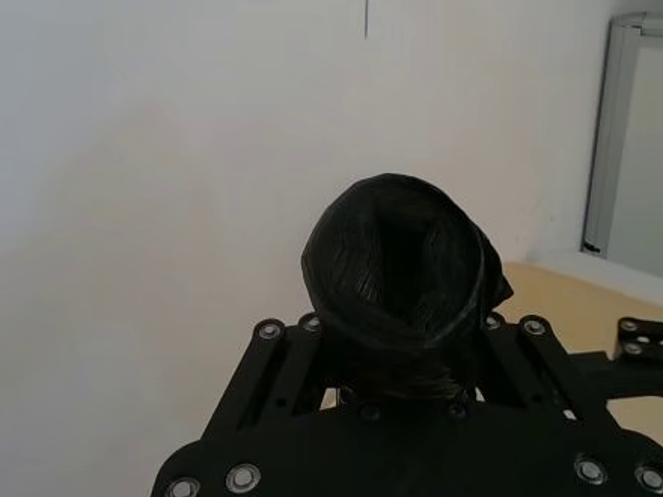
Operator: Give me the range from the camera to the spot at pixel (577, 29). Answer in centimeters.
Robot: roughly 62.0 centimeters
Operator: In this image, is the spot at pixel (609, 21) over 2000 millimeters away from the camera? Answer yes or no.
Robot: no
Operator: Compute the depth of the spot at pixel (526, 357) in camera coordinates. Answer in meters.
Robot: roughly 0.146 meters
